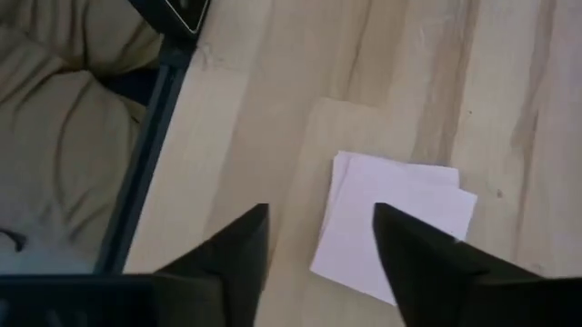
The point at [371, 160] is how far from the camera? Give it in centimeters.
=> I'd estimate 19.2cm.
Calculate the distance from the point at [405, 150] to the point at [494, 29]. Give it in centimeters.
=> Around 10.4cm.
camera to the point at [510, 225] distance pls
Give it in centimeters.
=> That's 17.9cm.
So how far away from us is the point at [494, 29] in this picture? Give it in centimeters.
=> 19.8cm, roughly.
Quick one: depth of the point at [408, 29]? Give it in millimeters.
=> 203mm, roughly.
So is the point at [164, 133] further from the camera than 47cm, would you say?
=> no
